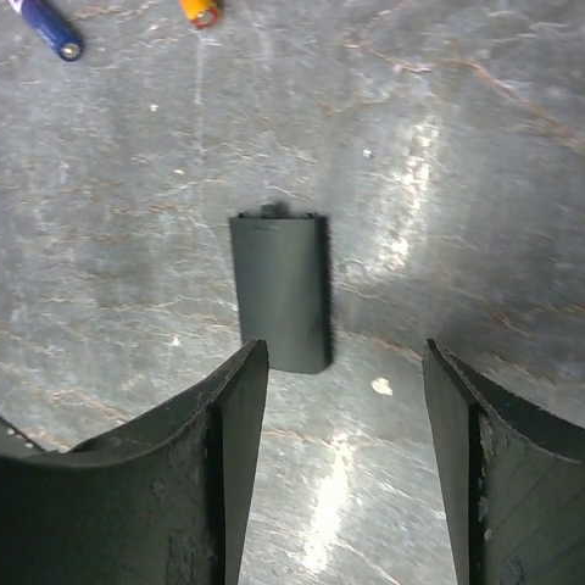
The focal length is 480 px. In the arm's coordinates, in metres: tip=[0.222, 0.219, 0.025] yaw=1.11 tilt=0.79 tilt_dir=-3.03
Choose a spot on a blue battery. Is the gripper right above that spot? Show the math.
Blue battery: at (56, 29)
Where the gripper would land: (367, 336)
Error right in the picture ≈ -0.129 m
Error up in the picture ≈ 0.110 m
Picture right, in the arm's axes = (cos(yaw), sin(yaw)) = (cos(1.11), sin(1.11)) = (0.445, 0.896)
Picture up, in the arm's axes = (-sin(yaw), cos(yaw)) = (-0.896, 0.445)
Move = error right × picture right + error up × picture up = -0.129 × (0.445, 0.896) + 0.110 × (-0.896, 0.445) = (-0.156, -0.067) m
New position = tip + move = (0.222, 0.219) + (-0.156, -0.067) = (0.066, 0.152) m
Length of the move = √((-0.156)² + (-0.067)²) = 0.170 m
Lined up (within 0.02 m)? 0.170 ≥ 0.02, so no
